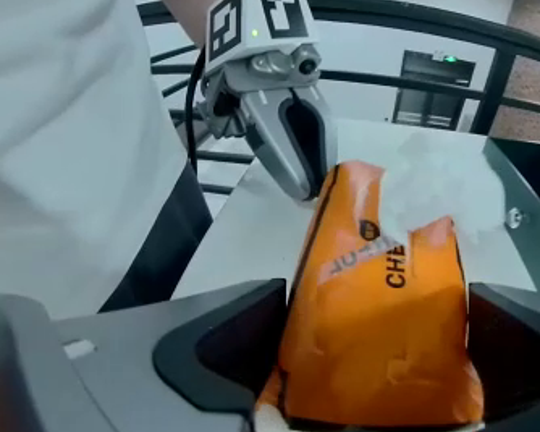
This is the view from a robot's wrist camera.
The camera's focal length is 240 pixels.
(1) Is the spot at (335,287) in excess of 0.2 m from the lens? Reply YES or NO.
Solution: NO.
